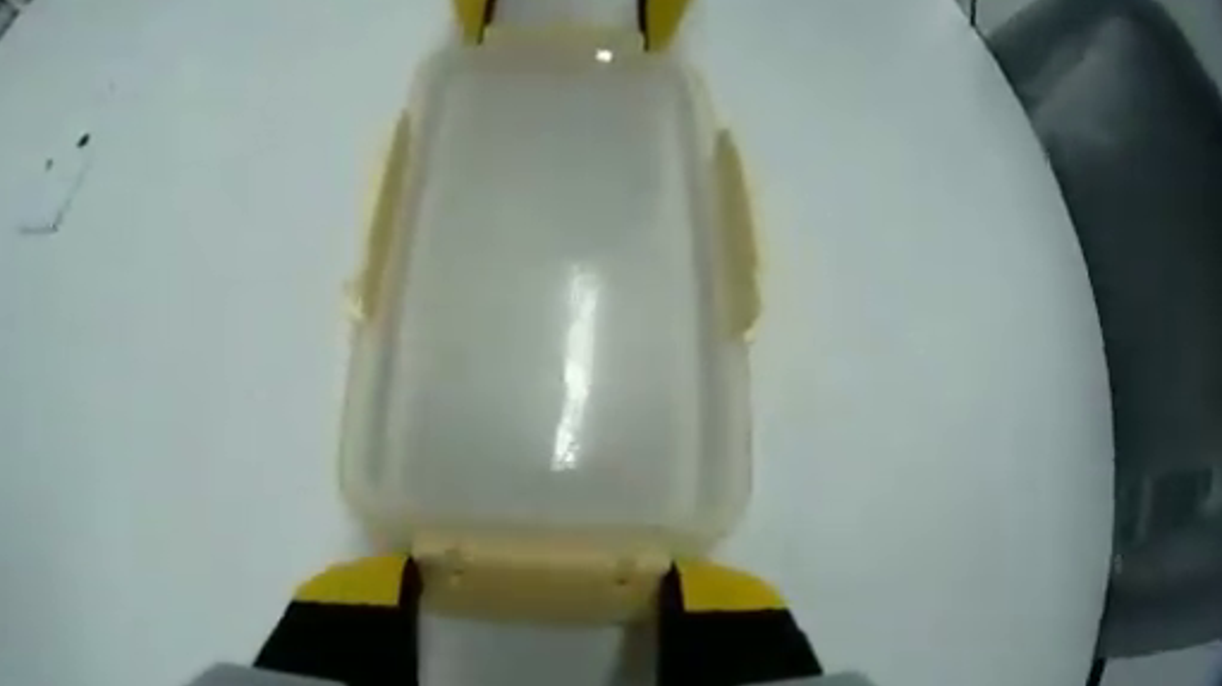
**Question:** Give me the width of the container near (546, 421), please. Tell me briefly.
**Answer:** Close to 111 millimetres.

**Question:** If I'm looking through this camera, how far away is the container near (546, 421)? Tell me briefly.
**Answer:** Roughly 126 millimetres from the viewpoint.

